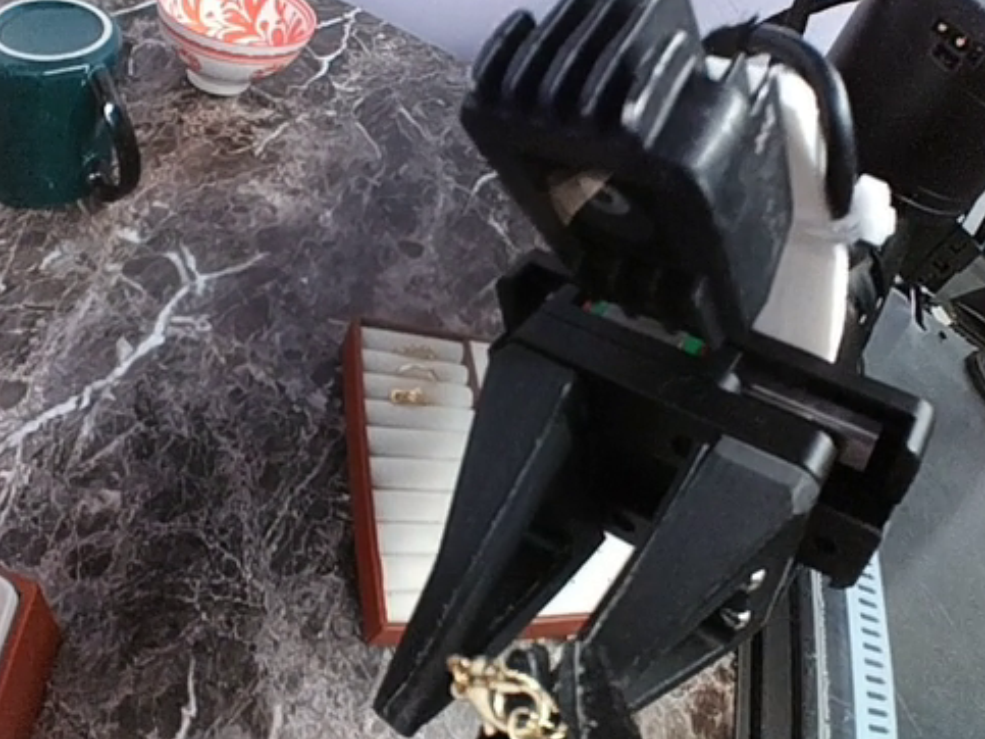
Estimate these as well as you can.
Input: If a pan meant to centre the dark green mug went the right way but far too far, which edge of the view would the dark green mug drift toward, right or left?
Output: right
Input: Does the right side of the frame lie nearer to the dark green mug than the left side does?
Output: no
